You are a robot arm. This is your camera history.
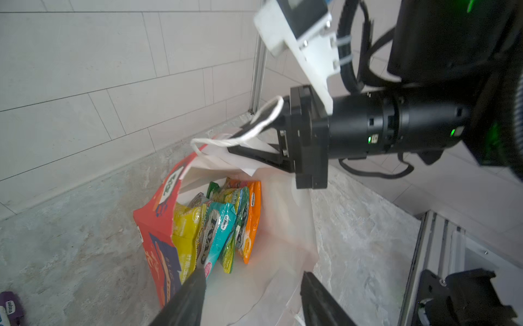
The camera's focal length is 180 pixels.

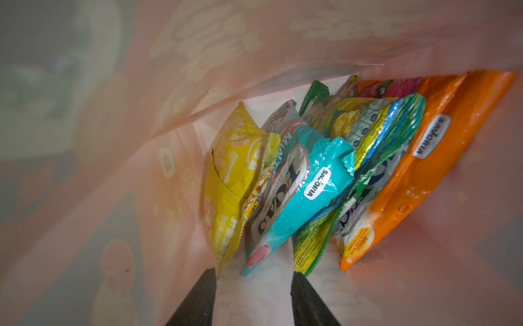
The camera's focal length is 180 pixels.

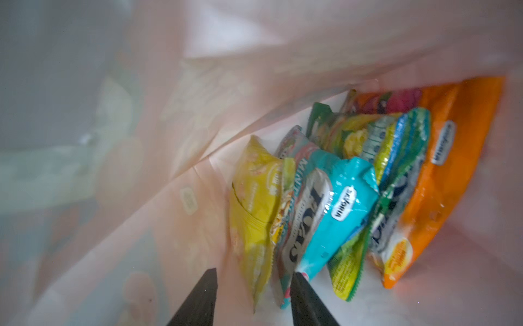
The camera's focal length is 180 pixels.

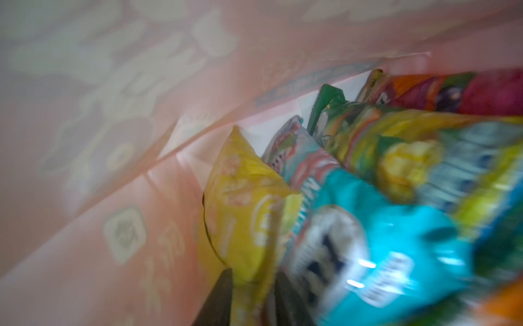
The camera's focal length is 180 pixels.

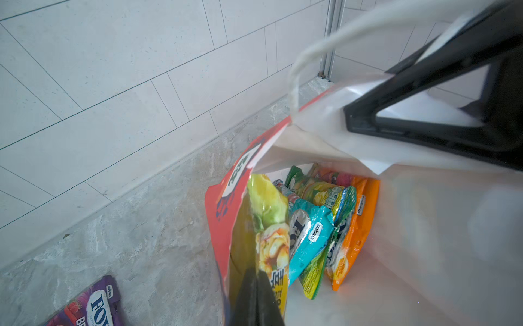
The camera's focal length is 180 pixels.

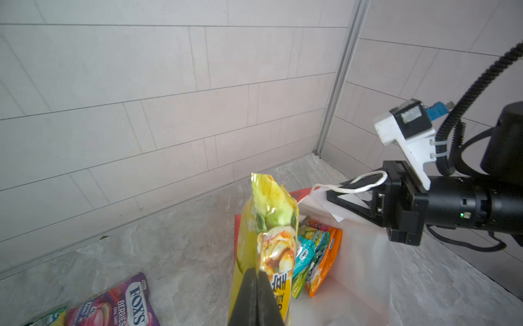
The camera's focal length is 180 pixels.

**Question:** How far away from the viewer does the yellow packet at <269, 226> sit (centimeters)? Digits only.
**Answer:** 10.6

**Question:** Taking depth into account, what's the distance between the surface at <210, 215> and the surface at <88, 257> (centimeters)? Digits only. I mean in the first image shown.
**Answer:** 28.6

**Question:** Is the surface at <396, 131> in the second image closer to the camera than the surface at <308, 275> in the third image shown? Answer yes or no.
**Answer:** yes

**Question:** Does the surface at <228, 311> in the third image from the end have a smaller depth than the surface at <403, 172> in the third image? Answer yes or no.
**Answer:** yes

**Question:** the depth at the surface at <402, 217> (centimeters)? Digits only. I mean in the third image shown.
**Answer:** 12.6

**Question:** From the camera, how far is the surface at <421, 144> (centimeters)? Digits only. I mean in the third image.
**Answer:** 10.9

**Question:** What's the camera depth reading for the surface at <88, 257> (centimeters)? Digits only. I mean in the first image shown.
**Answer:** 36.9

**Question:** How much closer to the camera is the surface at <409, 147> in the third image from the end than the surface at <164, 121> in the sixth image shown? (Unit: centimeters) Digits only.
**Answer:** 38.6

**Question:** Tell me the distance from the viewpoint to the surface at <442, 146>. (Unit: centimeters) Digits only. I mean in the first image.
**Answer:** 15.5

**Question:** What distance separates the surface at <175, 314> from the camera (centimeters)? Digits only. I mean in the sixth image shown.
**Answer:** 39.9

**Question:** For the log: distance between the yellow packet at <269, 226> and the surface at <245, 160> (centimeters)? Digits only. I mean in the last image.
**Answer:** 62.3

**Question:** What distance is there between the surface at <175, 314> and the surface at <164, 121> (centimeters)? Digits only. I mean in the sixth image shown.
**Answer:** 43.8

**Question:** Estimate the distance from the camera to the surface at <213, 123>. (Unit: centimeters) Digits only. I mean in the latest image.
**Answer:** 57.1

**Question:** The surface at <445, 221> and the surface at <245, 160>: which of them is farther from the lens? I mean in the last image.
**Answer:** surface at <245, 160>

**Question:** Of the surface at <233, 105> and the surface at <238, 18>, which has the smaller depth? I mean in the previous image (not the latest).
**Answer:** surface at <238, 18>

